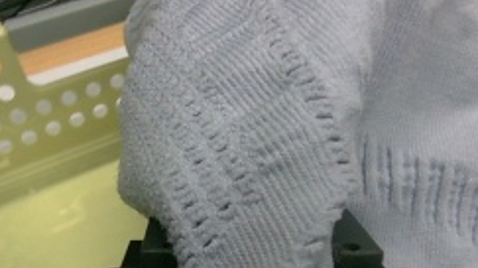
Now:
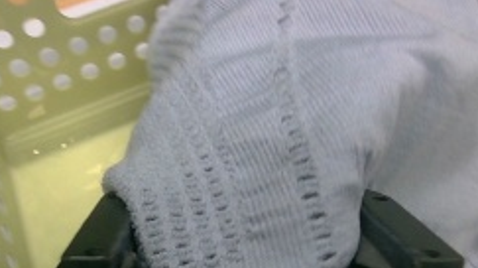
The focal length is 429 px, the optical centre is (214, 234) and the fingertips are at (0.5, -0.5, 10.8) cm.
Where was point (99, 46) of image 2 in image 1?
[62, 107]
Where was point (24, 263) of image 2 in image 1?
out of view
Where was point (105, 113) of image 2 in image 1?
[66, 163]
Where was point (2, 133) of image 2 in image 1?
out of view
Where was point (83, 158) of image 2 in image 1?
[46, 203]
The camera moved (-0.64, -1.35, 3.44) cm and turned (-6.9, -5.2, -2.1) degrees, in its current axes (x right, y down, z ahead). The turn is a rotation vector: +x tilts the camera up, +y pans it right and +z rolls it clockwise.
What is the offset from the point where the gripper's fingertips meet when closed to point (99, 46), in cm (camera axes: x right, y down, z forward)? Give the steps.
Match in image 1: (62, 107)
Lens distortion: small
Without the rotation = (62, 107) rotated by (6.9, 5.2, 2.1) degrees = (105, 48)
Parallax in x = 105 - 99 = 6 px, too small to triangulate
Depth: about 21.1 cm
Right of the camera = (x - centre x) * depth / focal length = (99 - 214) * 21.1 / 429 = -5.7 cm
Down from the camera = (y - centre y) * depth / focal length = (46 - 234) * 21.1 / 429 = -9.2 cm
From the fingertips = (right, down, depth) - fingertips = (-5.7, -9.2, 21.1) - (0.5, -0.5, 10.8) = (-6.2, -8.7, 10.3) cm
Between the fingers? no
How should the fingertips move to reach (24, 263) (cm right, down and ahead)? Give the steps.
Match in image 1: out of view, so can't triangulate
Depth: about 19.3 cm
Right of the camera = (x - centre x) * depth / focal length = (24 - 214) * 19.3 / 429 = -8.5 cm
Down from the camera = (y - centre y) * depth / focal length = (263 - 234) * 19.3 / 429 = 1.3 cm
From the fingertips = (right, down, depth) - fingertips = (-8.5, 1.3, 19.3) - (0.5, -0.5, 10.8) = (-9.0, 1.8, 8.5) cm
Between the fingers? no
